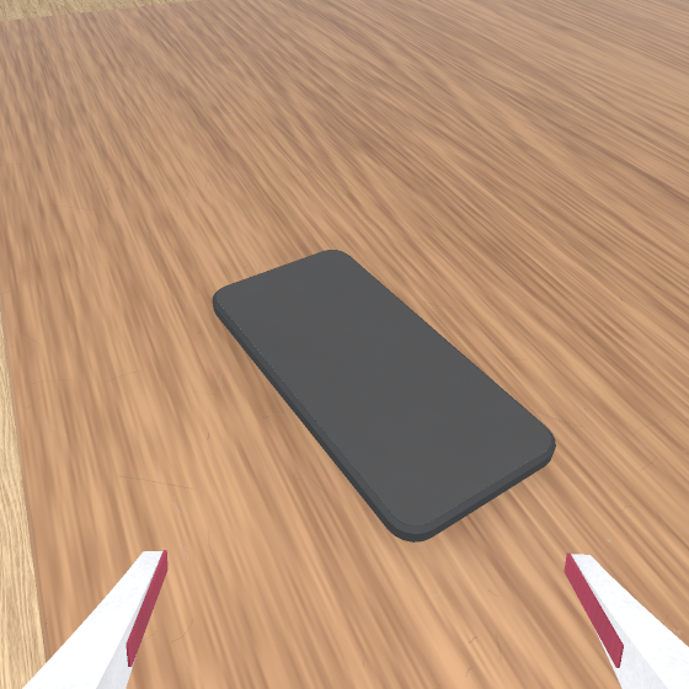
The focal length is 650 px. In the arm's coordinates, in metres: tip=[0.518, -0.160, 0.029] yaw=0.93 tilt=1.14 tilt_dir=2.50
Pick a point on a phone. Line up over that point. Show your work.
Phone: at (384, 393)
Spot straight below the gripper: (358, 683)
Offset right in the image ≈ 0.014 m
Offset up in the image ≈ 0.104 m
Image right, in the arm's axes = (cos(yaw), sin(yaw)) = (cos(0.93), sin(0.93)) = (0.598, 0.802)
Image up, in the arm's axes = (-sin(yaw), cos(yaw)) = (-0.802, 0.598)
Move = offset right × image right + offset up × image up = 0.014 × (0.598, 0.802) + 0.104 × (-0.802, 0.598) = (-0.075, 0.073) m
New position = tip + move = (0.518, -0.160) + (-0.075, 0.073) = (0.443, -0.087) m
Length of the move = √((-0.075)² + 0.073²) = 0.105 m
Already lined up (within 0.02 m)? 0.105 ≥ 0.02, so no
